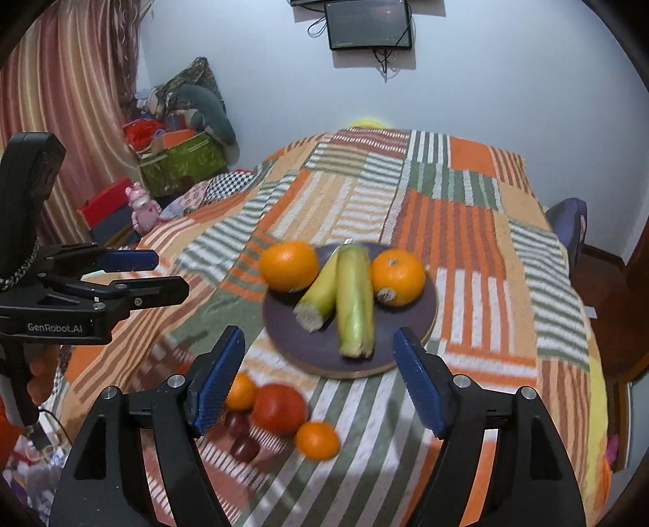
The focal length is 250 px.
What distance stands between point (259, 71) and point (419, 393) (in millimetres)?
1589

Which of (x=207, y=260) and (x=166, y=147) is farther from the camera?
(x=166, y=147)

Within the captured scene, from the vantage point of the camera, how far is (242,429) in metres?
0.172

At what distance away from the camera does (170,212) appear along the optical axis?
91.4cm

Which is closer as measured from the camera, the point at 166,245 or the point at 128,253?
the point at 128,253

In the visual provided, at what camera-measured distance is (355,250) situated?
0.251 m

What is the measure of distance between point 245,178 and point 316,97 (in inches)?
27.14

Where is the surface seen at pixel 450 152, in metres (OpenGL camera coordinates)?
(0.314, 0.275, -0.487)

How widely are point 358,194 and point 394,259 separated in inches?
8.93

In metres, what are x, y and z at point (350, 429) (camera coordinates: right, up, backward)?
(0.027, -0.130, -0.173)

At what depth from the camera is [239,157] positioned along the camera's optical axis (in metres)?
1.548

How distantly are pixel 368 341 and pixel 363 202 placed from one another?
0.932 feet

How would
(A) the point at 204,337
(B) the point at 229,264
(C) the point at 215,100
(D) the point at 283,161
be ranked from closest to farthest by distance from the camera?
1. (A) the point at 204,337
2. (B) the point at 229,264
3. (D) the point at 283,161
4. (C) the point at 215,100

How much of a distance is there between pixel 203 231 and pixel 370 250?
297 millimetres

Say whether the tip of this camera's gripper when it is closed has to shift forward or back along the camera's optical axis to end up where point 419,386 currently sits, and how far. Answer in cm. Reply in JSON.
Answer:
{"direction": "back", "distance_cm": 5.2}

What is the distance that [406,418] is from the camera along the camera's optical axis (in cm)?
16.7

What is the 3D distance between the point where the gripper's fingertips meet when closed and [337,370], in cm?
9.6

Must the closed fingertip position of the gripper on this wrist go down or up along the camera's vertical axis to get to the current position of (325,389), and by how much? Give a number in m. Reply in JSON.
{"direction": "down", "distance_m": 0.071}

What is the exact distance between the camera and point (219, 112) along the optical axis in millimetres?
1247

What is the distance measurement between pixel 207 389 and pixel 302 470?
0.144 meters

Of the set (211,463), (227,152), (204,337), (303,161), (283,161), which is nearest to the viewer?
(211,463)

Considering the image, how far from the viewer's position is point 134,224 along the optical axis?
80.7cm

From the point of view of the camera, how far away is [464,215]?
37.1 centimetres

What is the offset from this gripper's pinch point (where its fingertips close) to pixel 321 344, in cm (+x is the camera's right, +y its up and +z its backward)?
(0.3, -3.8, -11.2)

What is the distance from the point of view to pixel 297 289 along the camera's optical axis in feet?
0.877

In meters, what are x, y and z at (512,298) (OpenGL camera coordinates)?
(0.237, -0.037, -0.236)

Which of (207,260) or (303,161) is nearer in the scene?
(207,260)
